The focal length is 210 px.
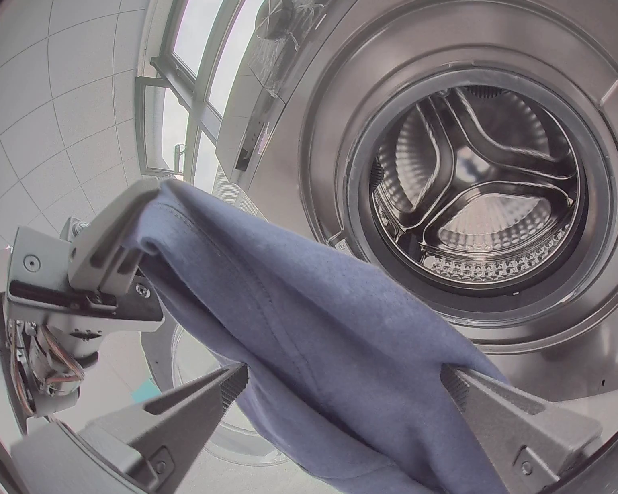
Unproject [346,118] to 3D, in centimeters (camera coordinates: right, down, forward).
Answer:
(3.9, -14.6, 21.4)

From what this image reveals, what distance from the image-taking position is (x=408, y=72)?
0.15 meters

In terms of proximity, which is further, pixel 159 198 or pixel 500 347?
pixel 500 347

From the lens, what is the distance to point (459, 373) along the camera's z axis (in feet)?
0.23

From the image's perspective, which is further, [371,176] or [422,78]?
[371,176]

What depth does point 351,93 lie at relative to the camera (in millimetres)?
192

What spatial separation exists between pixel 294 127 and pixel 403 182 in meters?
0.36

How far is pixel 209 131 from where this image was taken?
4.608 ft

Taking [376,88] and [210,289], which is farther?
[376,88]

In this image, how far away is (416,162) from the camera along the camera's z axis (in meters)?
0.44

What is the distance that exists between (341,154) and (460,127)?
30.6 centimetres

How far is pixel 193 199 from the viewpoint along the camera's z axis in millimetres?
91

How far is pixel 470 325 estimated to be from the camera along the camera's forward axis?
24.3cm

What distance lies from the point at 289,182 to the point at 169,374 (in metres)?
0.40

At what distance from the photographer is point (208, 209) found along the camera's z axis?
0.09 meters

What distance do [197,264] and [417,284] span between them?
317 millimetres

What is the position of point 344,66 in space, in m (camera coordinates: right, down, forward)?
(0.030, -0.189, 0.176)

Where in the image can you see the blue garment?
[339, 337]
